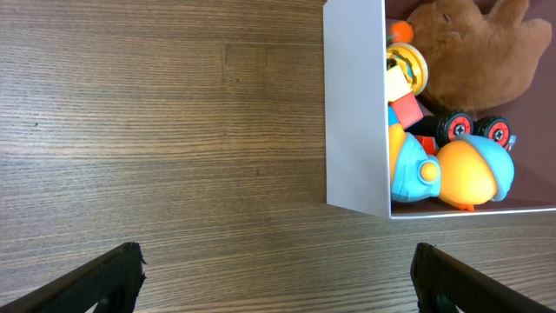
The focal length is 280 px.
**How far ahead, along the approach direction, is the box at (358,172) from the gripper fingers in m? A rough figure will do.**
0.11

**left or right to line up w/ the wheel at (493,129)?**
right

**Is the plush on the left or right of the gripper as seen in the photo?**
right

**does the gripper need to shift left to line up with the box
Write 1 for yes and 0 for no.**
0

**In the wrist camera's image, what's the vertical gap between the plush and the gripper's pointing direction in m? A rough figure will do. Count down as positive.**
-0.05

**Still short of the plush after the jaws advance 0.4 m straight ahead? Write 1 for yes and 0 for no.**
0

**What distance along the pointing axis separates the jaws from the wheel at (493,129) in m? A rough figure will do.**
0.15

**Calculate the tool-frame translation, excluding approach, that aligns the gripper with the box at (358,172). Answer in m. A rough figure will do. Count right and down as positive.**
[0.06, 0.03]

